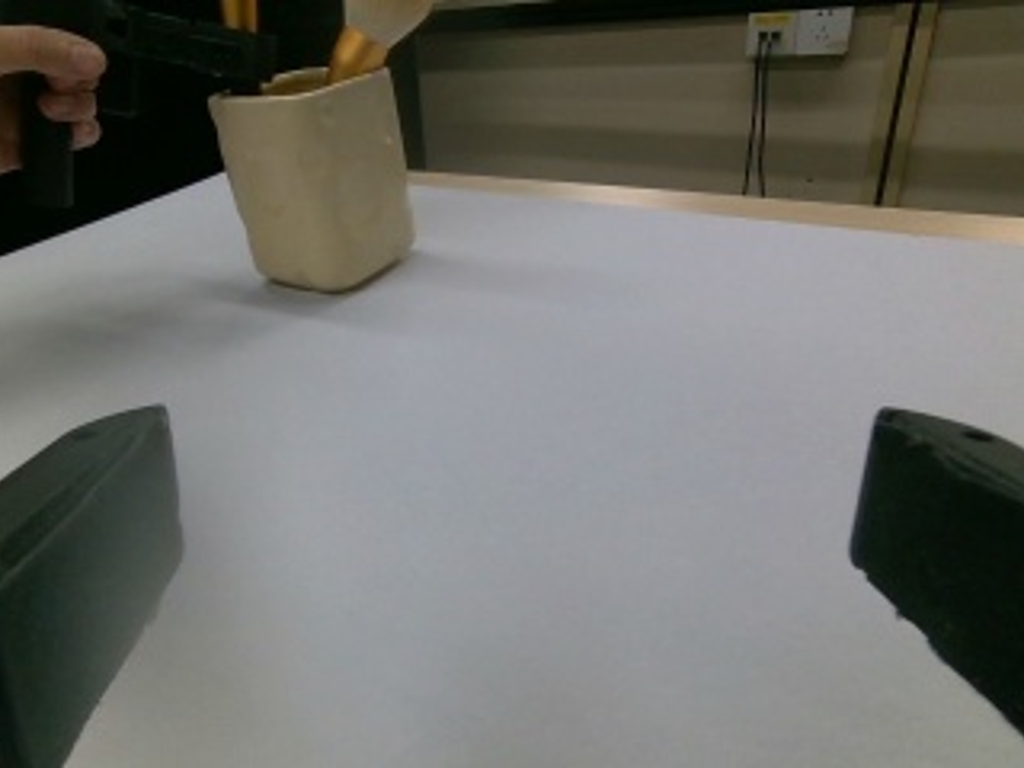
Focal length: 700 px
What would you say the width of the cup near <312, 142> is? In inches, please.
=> 4 inches
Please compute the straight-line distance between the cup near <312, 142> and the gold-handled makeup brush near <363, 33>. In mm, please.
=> 69 millimetres
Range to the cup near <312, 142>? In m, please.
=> 0.35 metres
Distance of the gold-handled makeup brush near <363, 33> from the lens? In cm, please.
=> 36 centimetres
